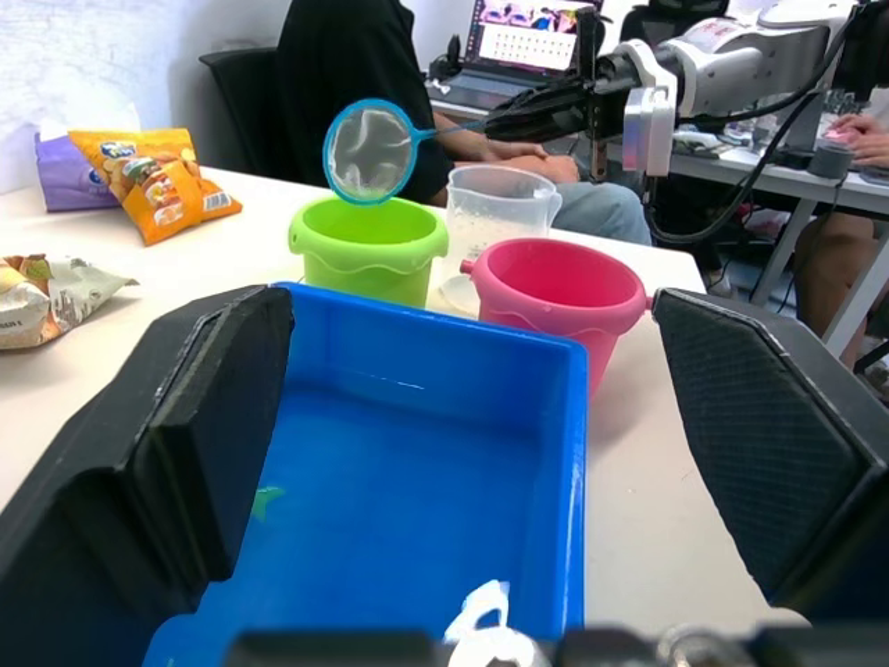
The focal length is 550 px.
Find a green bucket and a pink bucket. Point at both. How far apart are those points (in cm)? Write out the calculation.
Green bucket: at (366, 250), depth ≈ 35.4 cm
Pink bucket: at (547, 285), depth ≈ 41.2 cm
Difference in the image plane ≈ 13.1 cm
Depth difference = 41.2 − 35.4 = 5.8 cm
Straight-line distance = √(difference in the image plane² + depth difference²) = √(13.1² + 5.8²) = 14.3 cm
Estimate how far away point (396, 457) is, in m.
0.306
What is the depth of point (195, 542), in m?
0.064
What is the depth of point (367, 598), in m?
0.230
